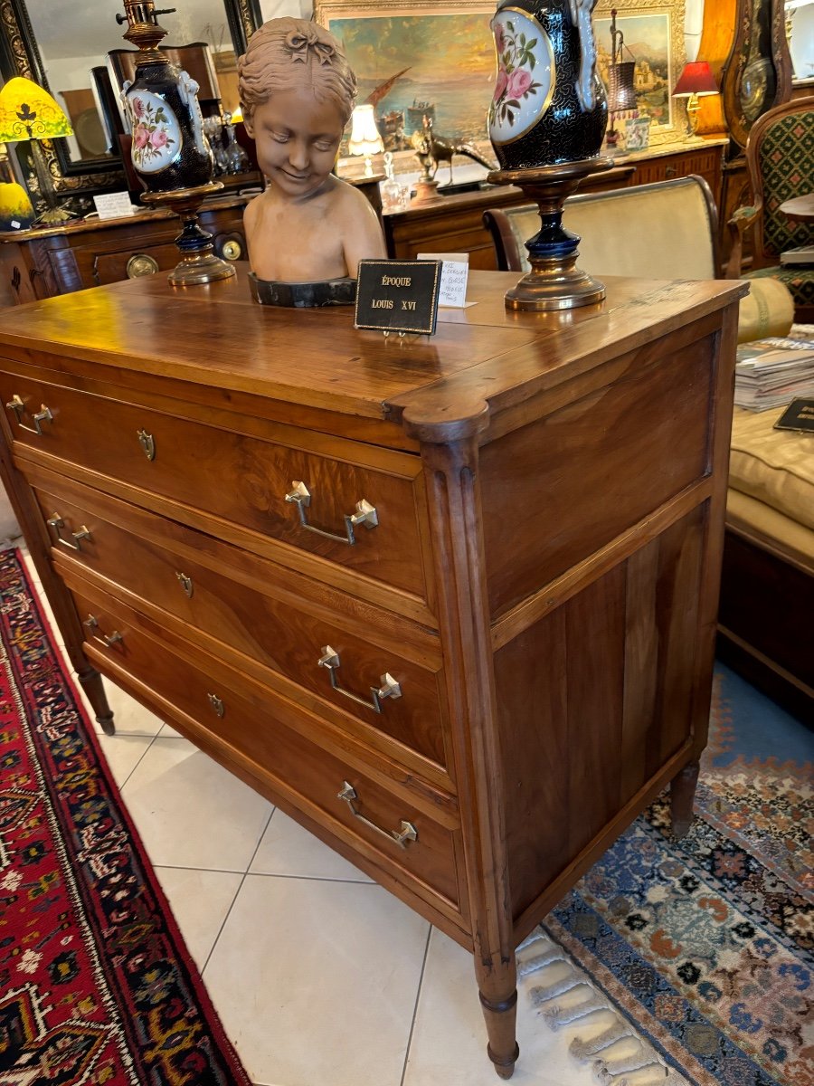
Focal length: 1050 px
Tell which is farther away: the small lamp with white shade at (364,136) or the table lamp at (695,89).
The more distant is the table lamp.

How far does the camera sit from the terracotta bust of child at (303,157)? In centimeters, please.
Close to 175.9 centimeters.

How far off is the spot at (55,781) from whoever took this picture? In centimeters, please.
Its depth is about 236.8 centimeters.

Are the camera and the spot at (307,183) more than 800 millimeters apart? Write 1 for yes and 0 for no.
1

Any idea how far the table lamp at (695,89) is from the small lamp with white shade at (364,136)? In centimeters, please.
Close to 179.0 centimeters.

